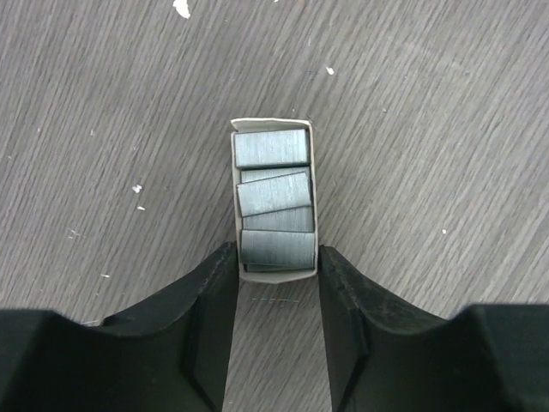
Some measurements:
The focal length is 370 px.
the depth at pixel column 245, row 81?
14.6 cm
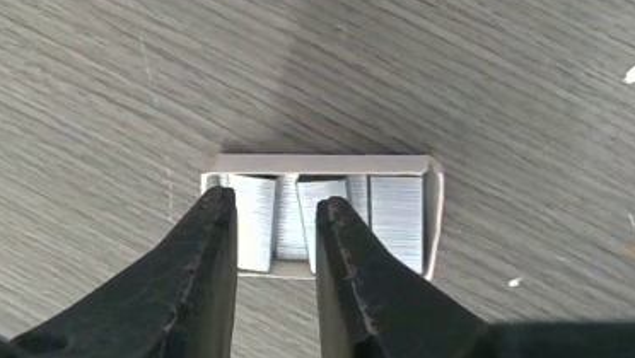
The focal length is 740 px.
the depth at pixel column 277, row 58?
18.3 cm
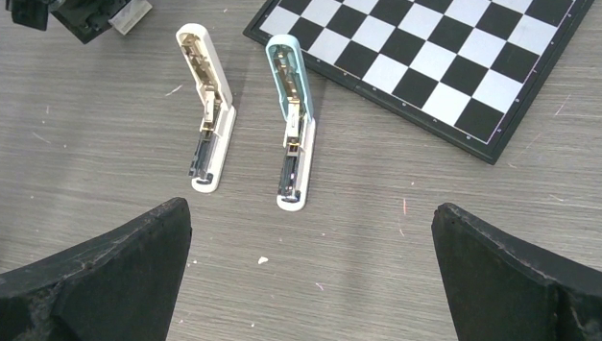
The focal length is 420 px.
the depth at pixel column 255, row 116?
47.9 cm
